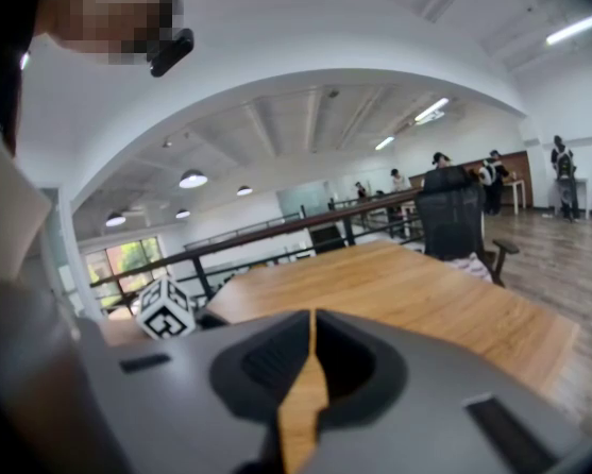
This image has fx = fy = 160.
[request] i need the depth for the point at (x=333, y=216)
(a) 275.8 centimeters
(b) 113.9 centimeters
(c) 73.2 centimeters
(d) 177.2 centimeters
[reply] b
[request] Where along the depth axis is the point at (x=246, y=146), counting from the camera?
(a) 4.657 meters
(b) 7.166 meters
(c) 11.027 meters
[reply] a
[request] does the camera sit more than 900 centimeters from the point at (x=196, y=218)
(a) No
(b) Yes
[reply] a
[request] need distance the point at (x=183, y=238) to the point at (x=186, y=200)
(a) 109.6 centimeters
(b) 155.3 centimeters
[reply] b
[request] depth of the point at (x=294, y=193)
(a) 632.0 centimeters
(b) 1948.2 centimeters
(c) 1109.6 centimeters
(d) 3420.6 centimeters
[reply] a
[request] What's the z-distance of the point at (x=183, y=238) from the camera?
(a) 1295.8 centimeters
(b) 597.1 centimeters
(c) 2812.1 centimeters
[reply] b
